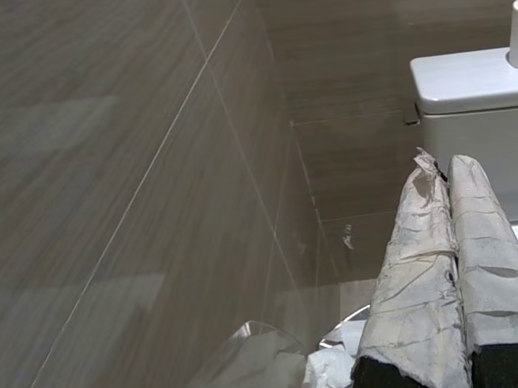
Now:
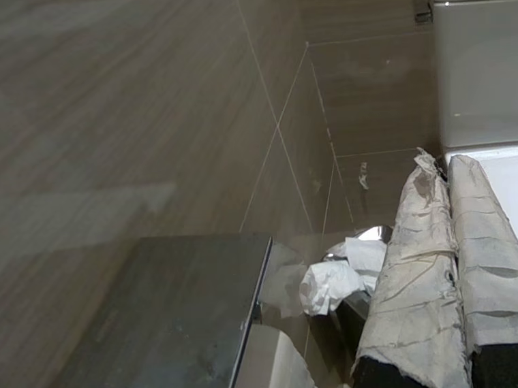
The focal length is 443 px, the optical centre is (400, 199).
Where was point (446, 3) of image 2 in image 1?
[435, 115]
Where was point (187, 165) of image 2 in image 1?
[212, 348]
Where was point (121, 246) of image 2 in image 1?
out of view
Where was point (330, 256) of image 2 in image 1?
[326, 344]
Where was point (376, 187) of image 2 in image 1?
[361, 245]
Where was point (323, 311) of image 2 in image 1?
out of view
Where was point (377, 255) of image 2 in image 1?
hidden
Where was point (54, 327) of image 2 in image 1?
out of view
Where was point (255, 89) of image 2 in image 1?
[256, 214]
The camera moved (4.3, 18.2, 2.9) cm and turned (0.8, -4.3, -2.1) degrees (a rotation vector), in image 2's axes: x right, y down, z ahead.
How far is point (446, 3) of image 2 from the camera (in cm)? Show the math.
In image 1: (435, 115)
Lens distortion: small
Corrected for the turn = (435, 115) rotated by (-0.8, 4.3, 2.1) degrees = (472, 123)
Parallax in y = 123 - 3 = 120 px
Pixels from centre = 123 - 199 = -76 px
Depth = (focal length * move down - pixels from centre * move ahead) / parallax = (443 * 18.2 - (-76) * 2.9) / 120 = (8062.6 - (-220.4)) / 120 = 8283 / 120 = 69.0 cm
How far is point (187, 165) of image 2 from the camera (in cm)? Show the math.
In image 1: (212, 348)
Lens distortion: small
Corrected for the turn = (212, 348) rotated by (-0.8, 4.3, 2.1) degrees = (244, 344)
Parallax in y = 344 - 165 = 179 px
Pixels from centre = 344 - 199 = 145 px
Depth = (focal length * move down - pixels from centre * move ahead) / parallax = (443 * 18.2 - 145 * 2.9) / 179 = (8062.6 - 420.5) / 179 = 7642.1 / 179 = 42.7 cm
